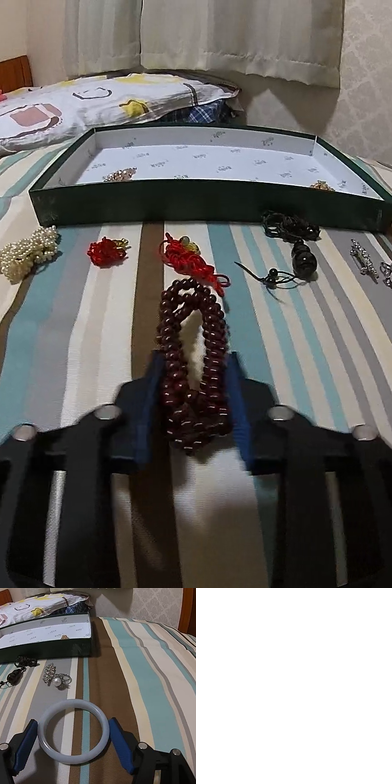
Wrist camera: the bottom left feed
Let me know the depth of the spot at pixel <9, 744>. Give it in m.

0.066 m

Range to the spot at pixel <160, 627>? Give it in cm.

37.1 cm

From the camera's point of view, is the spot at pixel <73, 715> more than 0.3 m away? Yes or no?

no

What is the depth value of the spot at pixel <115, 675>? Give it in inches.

7.3 in

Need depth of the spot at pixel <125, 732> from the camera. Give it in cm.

9.5 cm

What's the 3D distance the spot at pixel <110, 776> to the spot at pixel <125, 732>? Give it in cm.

4.3 cm

